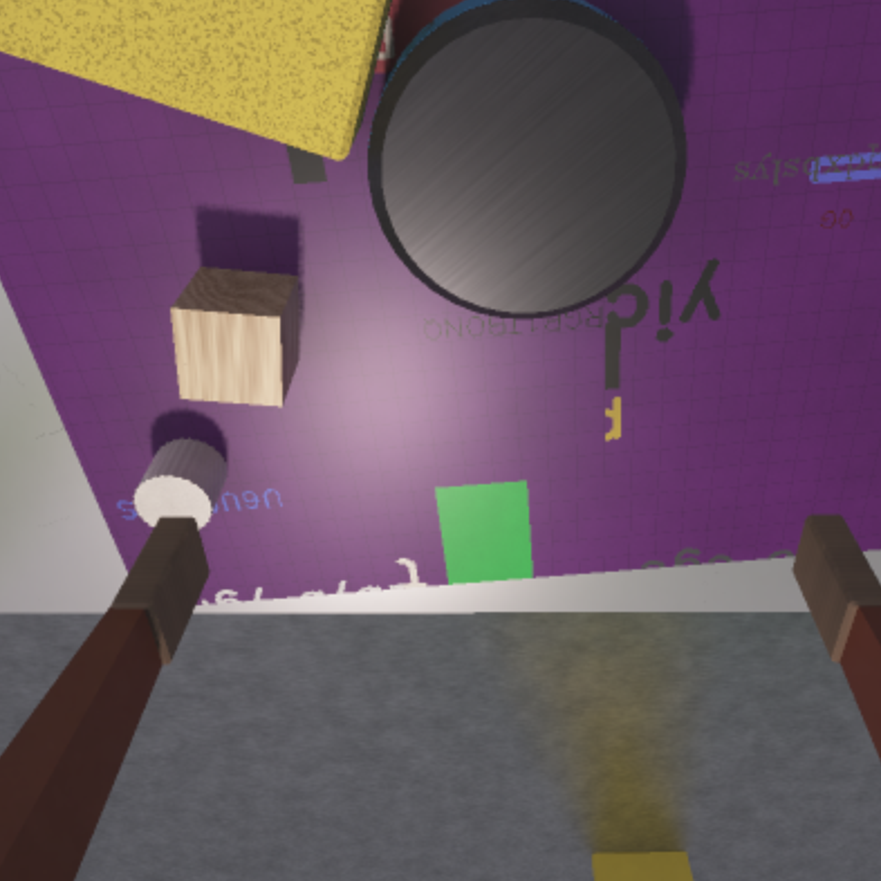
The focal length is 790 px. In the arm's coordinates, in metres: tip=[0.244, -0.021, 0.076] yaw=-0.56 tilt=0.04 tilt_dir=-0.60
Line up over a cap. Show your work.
Cap: at (182, 483)
Going straight down, the gripper lands at: (483, 264)
Offset right in the picture: about -0.103 m
Offset up in the picture: about -0.082 m
Picture right, in the arm's axes = (cos(yaw), sin(yaw)) = (cos(-0.56), sin(-0.56)) = (0.847, -0.531)
Picture up, in the arm's axes = (-sin(yaw), cos(yaw)) = (0.531, 0.847)
Move = offset right * picture right + offset up * picture up = -0.103 * (0.847, -0.531) + (-0.082) * (0.531, 0.847) = (-0.131, -0.015) m
Goal = tip + move = (0.244, -0.021) + (-0.131, -0.015) = (0.113, -0.036) m
Distance to move = sqrt((-0.131)^2 + (-0.015)^2) = 0.132 m
Lined up before the move (within 0.02 m)? 0.132 >= 0.02, so no
